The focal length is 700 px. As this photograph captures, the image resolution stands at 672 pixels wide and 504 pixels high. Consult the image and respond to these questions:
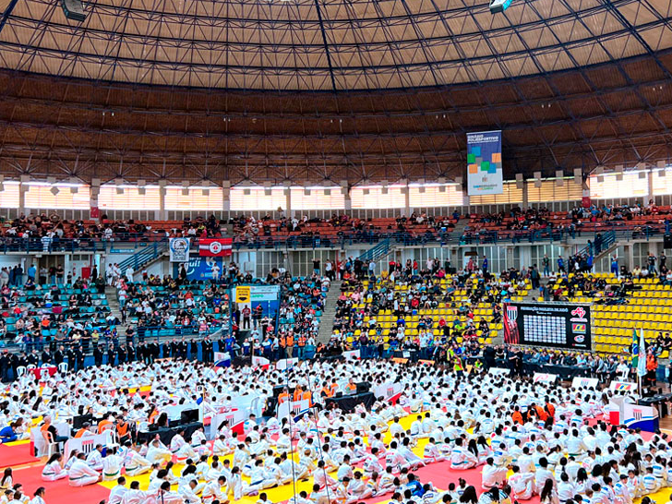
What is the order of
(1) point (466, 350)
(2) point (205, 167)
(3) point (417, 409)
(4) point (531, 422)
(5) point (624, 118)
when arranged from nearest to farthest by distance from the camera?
(4) point (531, 422) → (3) point (417, 409) → (1) point (466, 350) → (5) point (624, 118) → (2) point (205, 167)

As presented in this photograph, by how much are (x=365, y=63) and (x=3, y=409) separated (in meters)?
30.1

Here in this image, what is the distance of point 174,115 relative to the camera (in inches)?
1951

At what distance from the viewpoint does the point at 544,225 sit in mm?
48320

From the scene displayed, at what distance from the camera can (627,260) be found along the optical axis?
43.7 m

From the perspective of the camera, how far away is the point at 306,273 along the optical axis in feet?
177

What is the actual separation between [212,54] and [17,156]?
52.9 ft

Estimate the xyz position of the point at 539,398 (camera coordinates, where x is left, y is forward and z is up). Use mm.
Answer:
(-7172, 23994, -5160)

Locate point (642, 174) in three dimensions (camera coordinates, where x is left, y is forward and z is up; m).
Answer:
(-21.50, 47.61, 5.44)

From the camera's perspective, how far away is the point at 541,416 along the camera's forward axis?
22.0m

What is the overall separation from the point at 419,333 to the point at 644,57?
67.5 feet

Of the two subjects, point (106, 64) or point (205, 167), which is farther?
point (205, 167)

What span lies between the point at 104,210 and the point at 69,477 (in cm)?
3712

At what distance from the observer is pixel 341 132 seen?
51.9 m

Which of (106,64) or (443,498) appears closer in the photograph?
(443,498)

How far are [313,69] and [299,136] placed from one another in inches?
270

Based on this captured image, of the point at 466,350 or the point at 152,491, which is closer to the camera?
the point at 152,491

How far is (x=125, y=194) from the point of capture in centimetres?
5430

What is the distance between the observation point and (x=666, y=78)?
39608mm

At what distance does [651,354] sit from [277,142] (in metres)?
33.6

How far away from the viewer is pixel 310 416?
78.1ft

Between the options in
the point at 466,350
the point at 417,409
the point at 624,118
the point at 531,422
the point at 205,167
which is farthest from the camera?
the point at 205,167

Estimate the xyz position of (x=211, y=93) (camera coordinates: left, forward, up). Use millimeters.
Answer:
(8151, 47911, 10498)
